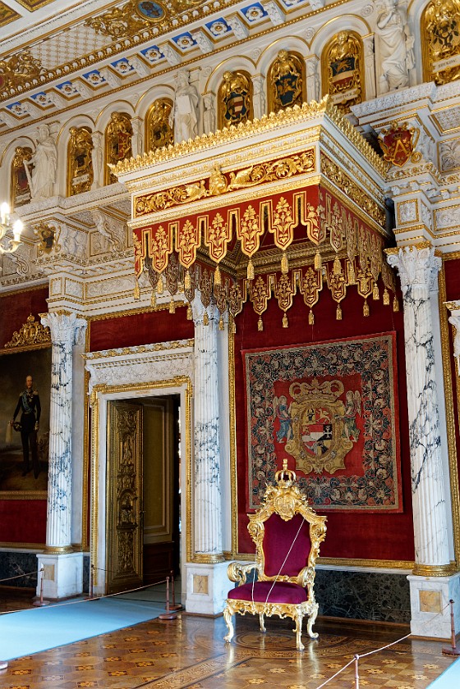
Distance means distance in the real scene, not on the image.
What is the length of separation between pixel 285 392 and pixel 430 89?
11.1 ft

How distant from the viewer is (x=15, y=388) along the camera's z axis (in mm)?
9836

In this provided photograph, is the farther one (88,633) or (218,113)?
(218,113)

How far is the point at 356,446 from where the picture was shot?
7145mm

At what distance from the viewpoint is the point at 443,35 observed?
6.84m

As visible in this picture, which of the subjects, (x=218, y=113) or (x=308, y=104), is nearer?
(x=308, y=104)

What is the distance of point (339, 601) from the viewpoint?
6.96 m

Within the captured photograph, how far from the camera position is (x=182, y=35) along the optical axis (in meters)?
7.80

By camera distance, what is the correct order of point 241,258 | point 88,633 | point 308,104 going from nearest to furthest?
point 308,104, point 88,633, point 241,258

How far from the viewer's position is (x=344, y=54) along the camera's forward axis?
24.1 feet

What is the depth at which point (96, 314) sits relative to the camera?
927cm

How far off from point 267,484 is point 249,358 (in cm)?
149

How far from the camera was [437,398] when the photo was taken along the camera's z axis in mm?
6648

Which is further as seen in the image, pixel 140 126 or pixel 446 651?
pixel 140 126

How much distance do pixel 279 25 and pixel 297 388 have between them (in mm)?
3993

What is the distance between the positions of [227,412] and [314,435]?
1107 mm

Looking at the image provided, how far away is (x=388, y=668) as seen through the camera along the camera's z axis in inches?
206

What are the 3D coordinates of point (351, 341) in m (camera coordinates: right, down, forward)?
(1.29, -0.03, 7.30)

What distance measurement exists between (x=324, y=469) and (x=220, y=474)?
4.13 ft

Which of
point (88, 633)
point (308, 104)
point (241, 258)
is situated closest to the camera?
point (308, 104)

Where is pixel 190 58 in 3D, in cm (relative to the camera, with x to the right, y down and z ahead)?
(-46, -337, 814)

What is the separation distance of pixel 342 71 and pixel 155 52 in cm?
226

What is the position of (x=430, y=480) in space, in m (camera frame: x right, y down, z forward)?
(1.83, 1.24, 6.34)
